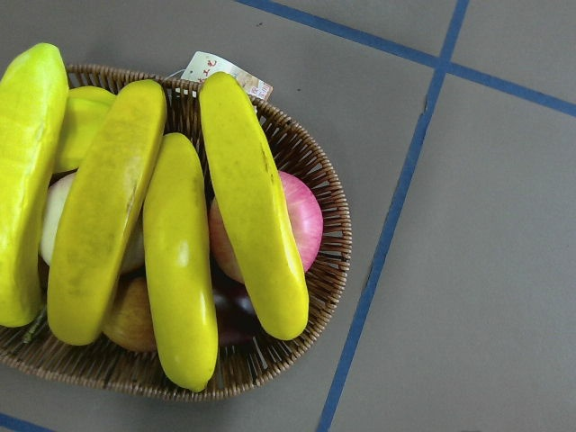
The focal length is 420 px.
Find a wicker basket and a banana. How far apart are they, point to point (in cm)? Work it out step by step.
Wicker basket: pixel (101, 364), depth ≈ 30.4 cm
Banana: pixel (34, 80), depth ≈ 24.9 cm
Offset in the image plane ≈ 19.1 cm
Depth offset = 30.4 - 24.9 = 5.5 cm
Straight-line distance = √(offset in the image plane² + depth offset²) = √(19.1² + 5.5²) = 19.9 cm
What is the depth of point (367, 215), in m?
0.348
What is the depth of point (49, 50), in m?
0.262
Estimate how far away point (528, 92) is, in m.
0.352
